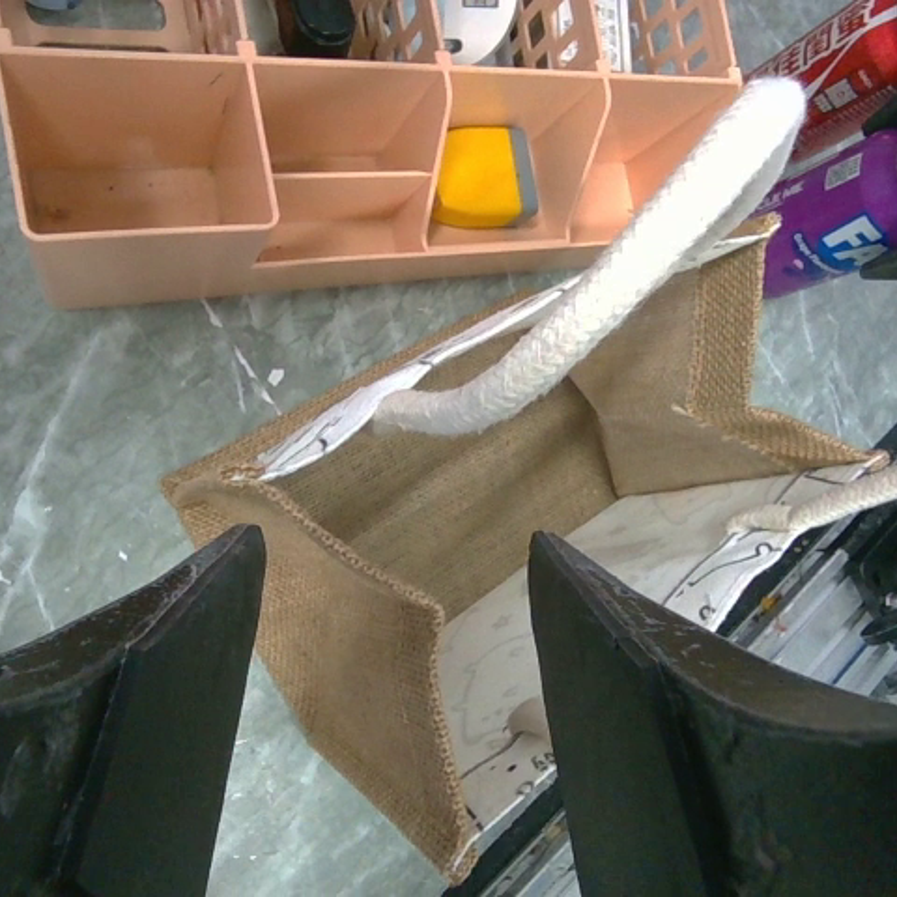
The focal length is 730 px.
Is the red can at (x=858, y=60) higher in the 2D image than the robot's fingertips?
Yes.
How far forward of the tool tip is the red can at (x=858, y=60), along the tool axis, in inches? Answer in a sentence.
The forward distance from the fingertips along the gripper's pointing direction to the red can at (x=858, y=60) is 12.7 inches.
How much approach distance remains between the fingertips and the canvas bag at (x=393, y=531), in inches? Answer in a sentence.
The canvas bag at (x=393, y=531) lies ahead of the gripper tips, along the gripper axis, by 4.7 inches.
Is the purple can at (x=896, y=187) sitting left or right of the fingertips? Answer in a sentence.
The side of the gripper that the purple can at (x=896, y=187) is on is the right.
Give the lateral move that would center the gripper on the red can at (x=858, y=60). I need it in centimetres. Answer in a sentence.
The sideways correction needed to align the end effector with the red can at (x=858, y=60) is 23.3 centimetres right.
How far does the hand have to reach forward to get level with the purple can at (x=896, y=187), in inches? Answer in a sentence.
The approach depth from the fingertips to the purple can at (x=896, y=187) is about 10.4 inches.
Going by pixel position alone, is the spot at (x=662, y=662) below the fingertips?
Yes.
